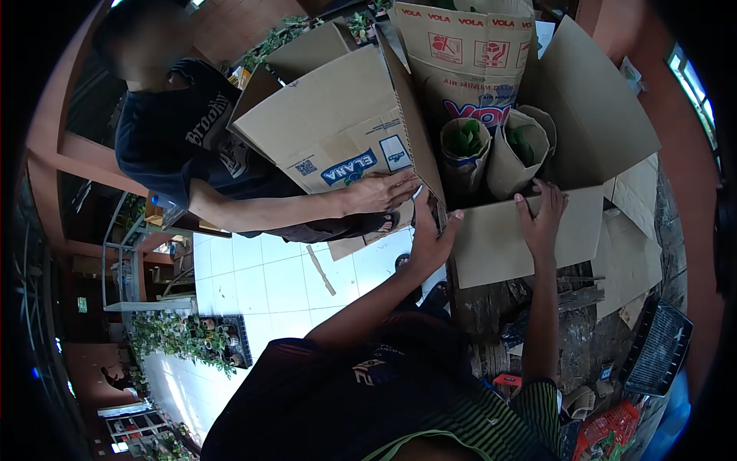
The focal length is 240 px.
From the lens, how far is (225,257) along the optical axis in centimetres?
192.7

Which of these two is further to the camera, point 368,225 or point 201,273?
point 201,273

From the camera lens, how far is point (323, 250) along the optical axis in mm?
1615

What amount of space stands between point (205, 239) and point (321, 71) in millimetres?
2601

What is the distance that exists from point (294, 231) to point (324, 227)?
0.506 ft

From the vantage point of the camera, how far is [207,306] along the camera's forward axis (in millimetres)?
1957

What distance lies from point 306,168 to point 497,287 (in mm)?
579

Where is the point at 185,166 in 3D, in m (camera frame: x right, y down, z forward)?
(-0.331, -0.129, 0.305)

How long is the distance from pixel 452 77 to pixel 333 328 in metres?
0.484

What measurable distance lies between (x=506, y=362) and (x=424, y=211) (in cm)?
55.9

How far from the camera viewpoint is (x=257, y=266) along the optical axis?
5.949 ft

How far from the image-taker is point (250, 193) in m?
0.652

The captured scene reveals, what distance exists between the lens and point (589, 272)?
0.494 m

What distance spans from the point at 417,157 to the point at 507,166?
168 mm

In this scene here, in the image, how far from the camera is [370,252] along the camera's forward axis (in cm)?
151.8

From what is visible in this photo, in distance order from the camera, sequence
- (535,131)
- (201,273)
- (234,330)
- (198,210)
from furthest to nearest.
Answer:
(201,273)
(234,330)
(198,210)
(535,131)

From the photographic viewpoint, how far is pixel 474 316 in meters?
0.608

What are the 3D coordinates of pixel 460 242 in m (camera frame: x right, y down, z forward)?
(0.178, 0.006, 0.453)

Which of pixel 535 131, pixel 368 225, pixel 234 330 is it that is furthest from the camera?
pixel 234 330

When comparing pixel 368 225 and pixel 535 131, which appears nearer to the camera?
pixel 535 131

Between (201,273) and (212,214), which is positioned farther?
(201,273)

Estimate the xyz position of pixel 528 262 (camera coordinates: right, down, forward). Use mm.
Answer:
(325, 48, 410)

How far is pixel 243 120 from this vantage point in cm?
27.5
